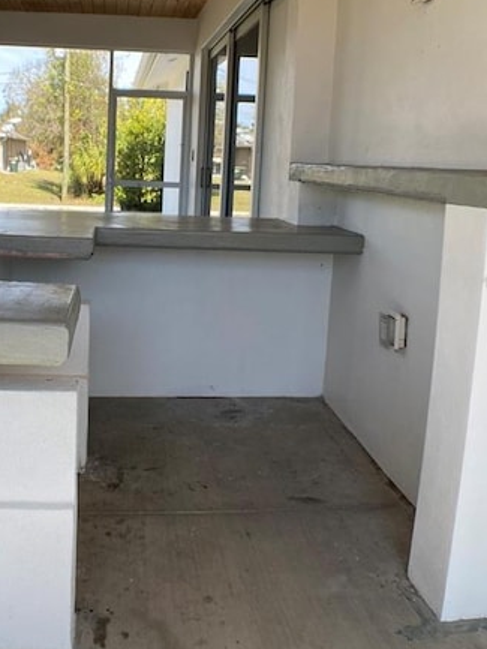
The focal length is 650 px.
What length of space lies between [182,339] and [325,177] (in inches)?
47.7

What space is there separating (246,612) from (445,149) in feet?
5.28

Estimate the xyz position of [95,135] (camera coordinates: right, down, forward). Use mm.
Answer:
(-1762, -2251, 7353)

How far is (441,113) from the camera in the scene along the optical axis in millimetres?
2330

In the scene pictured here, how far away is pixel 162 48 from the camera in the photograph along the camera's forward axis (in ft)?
23.0

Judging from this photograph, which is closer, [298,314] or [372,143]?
[372,143]

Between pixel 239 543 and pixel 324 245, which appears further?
pixel 324 245

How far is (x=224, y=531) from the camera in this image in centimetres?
230

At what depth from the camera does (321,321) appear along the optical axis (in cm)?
360

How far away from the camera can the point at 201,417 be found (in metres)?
3.32

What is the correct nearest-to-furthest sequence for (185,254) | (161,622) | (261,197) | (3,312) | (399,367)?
(3,312) < (161,622) < (399,367) < (185,254) < (261,197)

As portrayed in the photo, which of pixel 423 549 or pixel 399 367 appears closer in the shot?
pixel 423 549

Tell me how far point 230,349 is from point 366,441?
0.88 metres

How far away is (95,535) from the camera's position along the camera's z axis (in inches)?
85.9

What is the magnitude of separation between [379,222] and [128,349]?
1457 mm

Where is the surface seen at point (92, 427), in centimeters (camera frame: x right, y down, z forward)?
(-72, 48, 306)

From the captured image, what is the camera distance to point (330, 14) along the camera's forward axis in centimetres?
326

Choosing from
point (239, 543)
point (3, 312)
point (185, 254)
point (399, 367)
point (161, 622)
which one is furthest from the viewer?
point (185, 254)

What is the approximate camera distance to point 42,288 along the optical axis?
1.56 metres

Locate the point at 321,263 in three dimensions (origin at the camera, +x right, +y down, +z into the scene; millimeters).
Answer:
(399, -340, 3520)

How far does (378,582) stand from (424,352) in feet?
2.66

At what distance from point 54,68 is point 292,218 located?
4.86 metres

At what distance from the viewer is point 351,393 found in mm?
3253
